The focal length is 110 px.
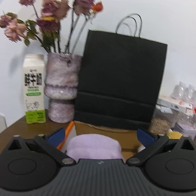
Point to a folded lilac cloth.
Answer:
(94, 148)

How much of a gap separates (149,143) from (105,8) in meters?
0.491

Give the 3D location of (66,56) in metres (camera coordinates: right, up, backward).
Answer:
(-0.094, 0.124, -0.307)

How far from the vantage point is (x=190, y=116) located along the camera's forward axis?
381 mm

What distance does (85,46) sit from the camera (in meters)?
0.313

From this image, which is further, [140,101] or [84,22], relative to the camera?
[84,22]

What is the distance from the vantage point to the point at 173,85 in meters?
0.409

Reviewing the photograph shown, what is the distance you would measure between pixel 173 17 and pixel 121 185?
1.952 feet

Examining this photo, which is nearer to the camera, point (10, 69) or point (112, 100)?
point (112, 100)

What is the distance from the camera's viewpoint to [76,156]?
0.473 ft

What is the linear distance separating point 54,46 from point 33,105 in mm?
204

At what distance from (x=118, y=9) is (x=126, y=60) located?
0.851ft

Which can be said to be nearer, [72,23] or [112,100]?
[72,23]

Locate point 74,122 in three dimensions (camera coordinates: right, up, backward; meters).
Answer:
(-0.059, -0.062, -0.275)

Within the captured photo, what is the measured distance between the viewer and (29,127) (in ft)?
1.046

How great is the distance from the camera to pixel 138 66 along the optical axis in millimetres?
306

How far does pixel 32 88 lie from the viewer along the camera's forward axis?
31.3 centimetres

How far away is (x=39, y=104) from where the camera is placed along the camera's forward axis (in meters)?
0.341
